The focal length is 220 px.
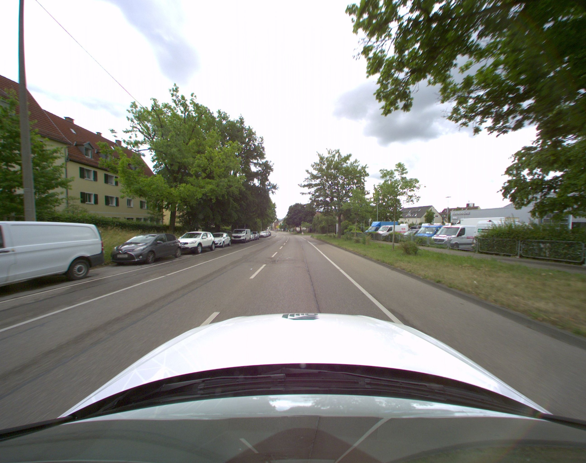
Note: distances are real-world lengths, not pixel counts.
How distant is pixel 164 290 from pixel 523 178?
15018 millimetres

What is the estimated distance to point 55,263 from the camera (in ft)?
21.6

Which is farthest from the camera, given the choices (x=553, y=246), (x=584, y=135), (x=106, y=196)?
(x=106, y=196)

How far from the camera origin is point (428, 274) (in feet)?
22.0

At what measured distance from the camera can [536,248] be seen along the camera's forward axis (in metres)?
10.1

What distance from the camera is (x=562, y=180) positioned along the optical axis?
9.07 metres

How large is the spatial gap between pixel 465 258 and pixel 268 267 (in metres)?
8.02

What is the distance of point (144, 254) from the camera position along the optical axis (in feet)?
34.6

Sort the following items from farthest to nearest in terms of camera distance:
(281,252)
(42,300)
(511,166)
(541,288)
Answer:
(281,252) > (511,166) > (42,300) > (541,288)

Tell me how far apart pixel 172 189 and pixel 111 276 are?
13678 mm

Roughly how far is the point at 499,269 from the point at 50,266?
44.2ft

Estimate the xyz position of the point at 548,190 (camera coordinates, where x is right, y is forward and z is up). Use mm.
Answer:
(11054, 9649, 1716)

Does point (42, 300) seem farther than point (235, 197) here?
No

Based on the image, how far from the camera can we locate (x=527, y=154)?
670 centimetres

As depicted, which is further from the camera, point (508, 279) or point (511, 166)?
point (511, 166)

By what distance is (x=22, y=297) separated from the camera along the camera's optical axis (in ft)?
17.7

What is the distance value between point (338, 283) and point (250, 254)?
9.27 metres

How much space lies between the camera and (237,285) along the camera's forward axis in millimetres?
6226

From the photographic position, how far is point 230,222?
34.7m

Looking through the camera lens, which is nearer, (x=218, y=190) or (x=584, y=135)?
(x=584, y=135)

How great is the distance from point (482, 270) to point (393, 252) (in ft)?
16.7

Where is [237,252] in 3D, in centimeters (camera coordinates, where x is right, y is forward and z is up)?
(-454, 1664, -165)

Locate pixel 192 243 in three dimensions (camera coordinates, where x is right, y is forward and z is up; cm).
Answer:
(-731, 1529, -91)
